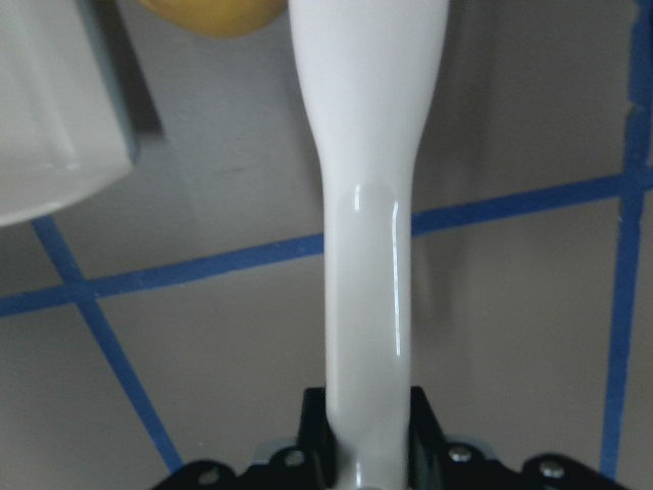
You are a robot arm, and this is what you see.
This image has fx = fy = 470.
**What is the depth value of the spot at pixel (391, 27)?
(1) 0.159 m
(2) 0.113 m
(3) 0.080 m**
2

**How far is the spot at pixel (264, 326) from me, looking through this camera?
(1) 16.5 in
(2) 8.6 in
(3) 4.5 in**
2

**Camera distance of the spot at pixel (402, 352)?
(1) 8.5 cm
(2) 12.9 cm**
2

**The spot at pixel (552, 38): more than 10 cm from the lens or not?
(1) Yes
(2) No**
1

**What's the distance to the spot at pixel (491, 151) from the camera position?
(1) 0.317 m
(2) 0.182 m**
2

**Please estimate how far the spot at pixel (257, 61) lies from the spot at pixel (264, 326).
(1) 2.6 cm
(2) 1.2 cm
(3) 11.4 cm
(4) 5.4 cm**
3

